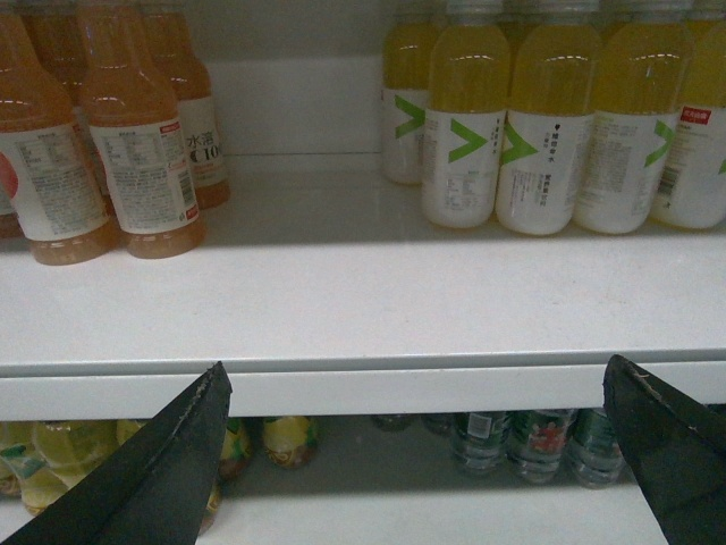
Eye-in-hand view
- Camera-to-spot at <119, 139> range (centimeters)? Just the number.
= 32.0
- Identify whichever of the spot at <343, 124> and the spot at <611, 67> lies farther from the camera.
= spot at <343, 124>
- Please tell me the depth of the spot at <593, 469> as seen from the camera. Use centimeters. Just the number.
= 49.9
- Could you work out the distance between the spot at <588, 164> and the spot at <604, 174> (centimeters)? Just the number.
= 1.5
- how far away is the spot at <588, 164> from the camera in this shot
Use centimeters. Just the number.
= 37.4
